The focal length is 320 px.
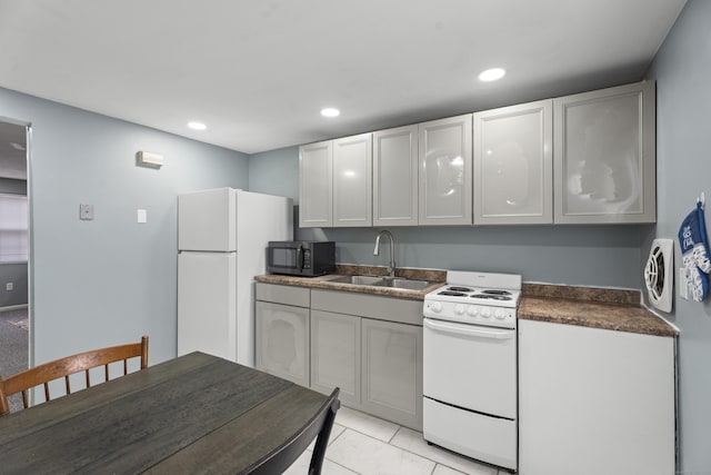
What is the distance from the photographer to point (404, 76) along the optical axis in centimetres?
195

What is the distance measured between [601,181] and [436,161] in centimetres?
99

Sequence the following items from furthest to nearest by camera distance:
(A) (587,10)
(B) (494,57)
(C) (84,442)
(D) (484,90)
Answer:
(D) (484,90) → (B) (494,57) → (A) (587,10) → (C) (84,442)

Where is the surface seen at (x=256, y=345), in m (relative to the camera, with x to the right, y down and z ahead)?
(-0.91, 0.98, 2.93)

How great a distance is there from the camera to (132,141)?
274cm

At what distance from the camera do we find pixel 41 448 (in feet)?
2.67

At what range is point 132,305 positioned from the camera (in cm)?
272

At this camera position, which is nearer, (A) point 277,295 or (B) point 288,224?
(A) point 277,295

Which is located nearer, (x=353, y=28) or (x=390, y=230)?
(x=353, y=28)

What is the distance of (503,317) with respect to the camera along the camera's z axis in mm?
1770

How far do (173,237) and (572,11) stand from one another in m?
3.27

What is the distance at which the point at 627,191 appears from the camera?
176cm

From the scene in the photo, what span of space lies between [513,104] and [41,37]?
279cm

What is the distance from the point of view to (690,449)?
132cm

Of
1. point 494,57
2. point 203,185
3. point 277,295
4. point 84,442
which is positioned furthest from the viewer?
point 203,185

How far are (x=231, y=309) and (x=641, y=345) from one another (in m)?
2.68

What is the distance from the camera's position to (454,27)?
1490mm

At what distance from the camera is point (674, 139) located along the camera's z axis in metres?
1.44

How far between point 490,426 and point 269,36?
92.8 inches

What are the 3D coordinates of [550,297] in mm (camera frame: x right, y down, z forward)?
(1334, 411, 2199)

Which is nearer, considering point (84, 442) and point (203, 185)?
point (84, 442)

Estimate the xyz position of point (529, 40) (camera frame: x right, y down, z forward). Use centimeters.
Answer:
(85, -97, 158)

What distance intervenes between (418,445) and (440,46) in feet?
7.59
